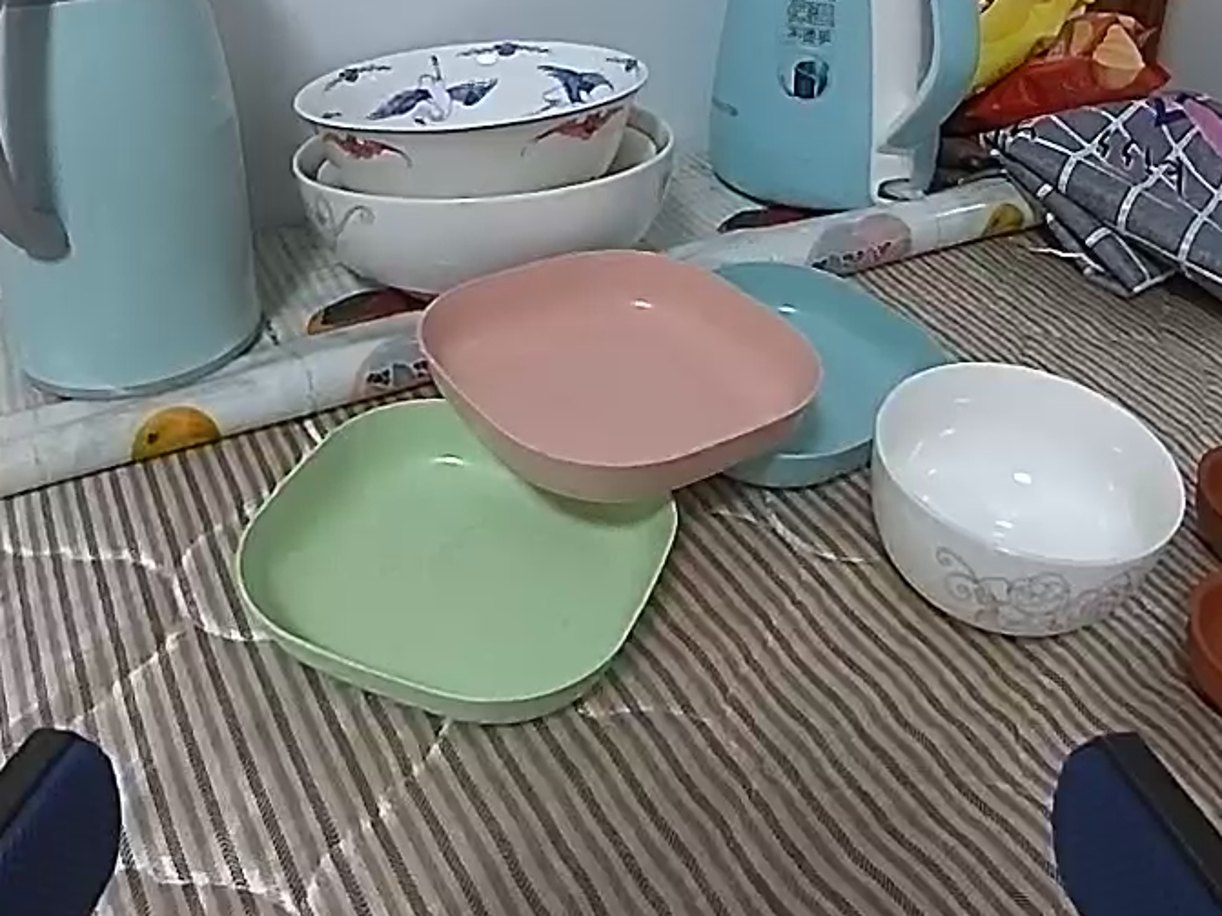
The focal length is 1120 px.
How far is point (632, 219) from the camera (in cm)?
53.4
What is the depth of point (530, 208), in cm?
48.8
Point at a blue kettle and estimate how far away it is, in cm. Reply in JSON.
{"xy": [842, 42], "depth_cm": 60.8}
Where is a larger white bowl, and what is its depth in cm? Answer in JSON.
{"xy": [488, 215], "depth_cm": 48.7}
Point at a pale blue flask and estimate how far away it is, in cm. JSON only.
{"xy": [106, 133], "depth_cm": 42.8}
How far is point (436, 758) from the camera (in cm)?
34.9
